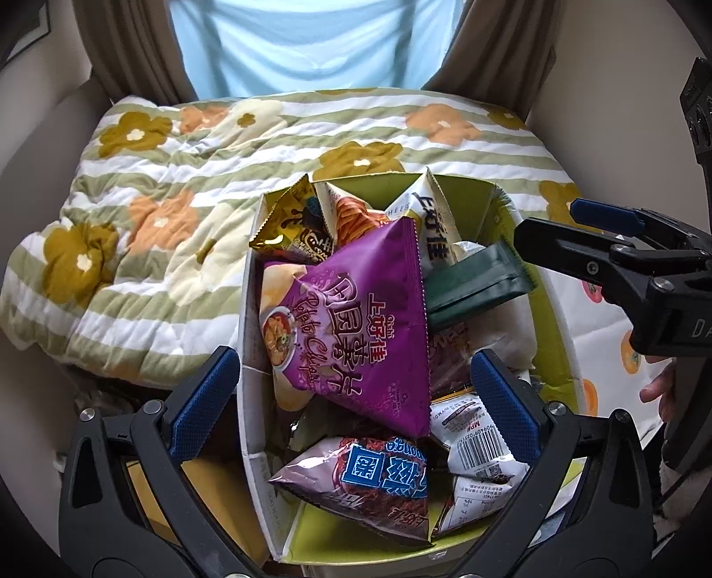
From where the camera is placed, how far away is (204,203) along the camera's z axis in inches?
26.06

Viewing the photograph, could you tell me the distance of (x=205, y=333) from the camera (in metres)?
0.480

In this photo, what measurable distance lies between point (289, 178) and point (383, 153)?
302mm

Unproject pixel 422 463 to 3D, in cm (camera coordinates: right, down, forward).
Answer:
(4.0, 11.5, 13.4)

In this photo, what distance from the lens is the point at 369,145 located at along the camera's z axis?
81.0 centimetres

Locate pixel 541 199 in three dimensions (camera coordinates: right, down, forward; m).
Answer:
(0.606, -0.251, 0.721)

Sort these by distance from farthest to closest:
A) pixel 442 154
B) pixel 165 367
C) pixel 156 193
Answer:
pixel 442 154 > pixel 156 193 > pixel 165 367

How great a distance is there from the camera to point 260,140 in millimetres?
793

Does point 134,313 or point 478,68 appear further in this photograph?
point 478,68

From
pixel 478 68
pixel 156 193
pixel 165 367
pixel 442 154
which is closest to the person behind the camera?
pixel 165 367

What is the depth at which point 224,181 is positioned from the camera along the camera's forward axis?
710mm

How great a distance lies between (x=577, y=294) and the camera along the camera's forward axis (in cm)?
34.4

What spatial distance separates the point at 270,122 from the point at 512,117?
115.3 cm

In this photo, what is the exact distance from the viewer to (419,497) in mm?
122

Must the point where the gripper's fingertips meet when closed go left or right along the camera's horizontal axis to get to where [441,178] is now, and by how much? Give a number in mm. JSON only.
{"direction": "right", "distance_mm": 91}

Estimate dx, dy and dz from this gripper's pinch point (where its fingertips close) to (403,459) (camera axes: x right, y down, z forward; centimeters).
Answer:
(2.8, 7.4, 0.2)

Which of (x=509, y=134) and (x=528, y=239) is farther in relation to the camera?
(x=509, y=134)

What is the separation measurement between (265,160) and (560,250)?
82.3 cm

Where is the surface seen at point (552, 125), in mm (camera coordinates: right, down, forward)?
(934, -719, 900)

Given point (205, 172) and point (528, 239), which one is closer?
point (528, 239)

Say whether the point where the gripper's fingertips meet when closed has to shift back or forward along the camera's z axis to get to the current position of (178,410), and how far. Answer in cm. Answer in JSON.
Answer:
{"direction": "back", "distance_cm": 6.0}

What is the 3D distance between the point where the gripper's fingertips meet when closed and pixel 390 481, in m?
0.086

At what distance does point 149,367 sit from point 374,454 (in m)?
0.559

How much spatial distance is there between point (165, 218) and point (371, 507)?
80.5cm

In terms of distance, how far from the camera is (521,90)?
100.5 cm

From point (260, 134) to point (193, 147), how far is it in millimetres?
255

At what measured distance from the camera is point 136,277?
530mm
